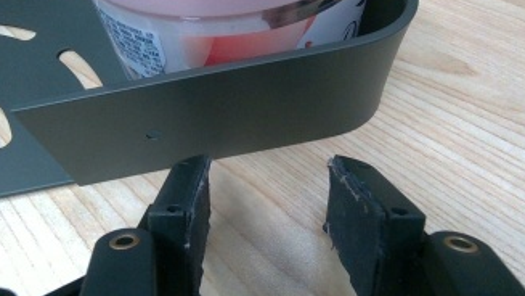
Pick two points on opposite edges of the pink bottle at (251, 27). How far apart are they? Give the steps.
Real size ≈ 7.5 cm
Edges: (106, 27), (357, 27)
Size in pixels = 357 − 106 = 251 px
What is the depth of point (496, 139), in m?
0.12
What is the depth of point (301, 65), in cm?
9.5
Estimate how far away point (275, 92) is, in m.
0.10
